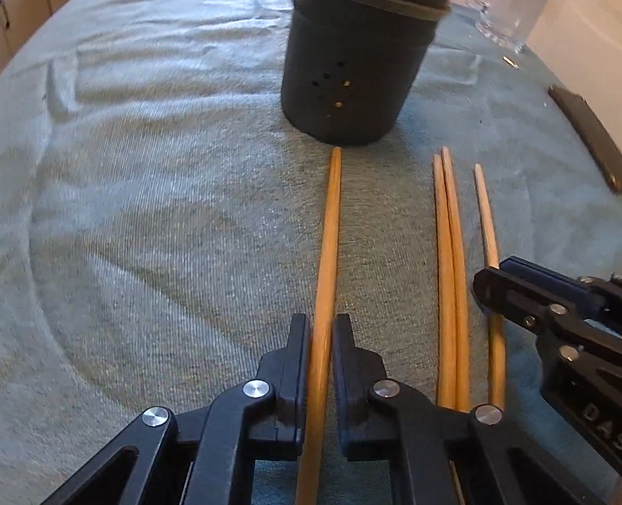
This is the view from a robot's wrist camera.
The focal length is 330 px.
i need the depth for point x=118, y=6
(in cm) 24.9 cm
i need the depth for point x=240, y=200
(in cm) 15.4 cm
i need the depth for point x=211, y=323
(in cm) 12.7 cm
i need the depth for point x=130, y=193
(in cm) 14.6 cm
